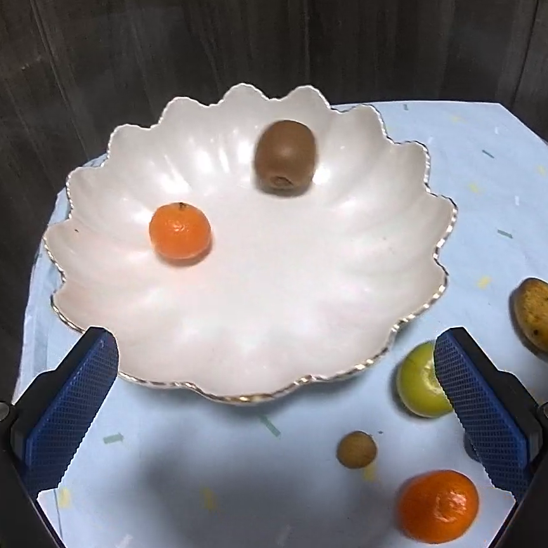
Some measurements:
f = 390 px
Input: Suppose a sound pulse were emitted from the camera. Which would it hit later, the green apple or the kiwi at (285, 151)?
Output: the kiwi
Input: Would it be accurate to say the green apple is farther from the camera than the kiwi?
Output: no
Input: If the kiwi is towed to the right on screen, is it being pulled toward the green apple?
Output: yes
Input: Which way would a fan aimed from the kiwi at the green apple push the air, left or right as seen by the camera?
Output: right
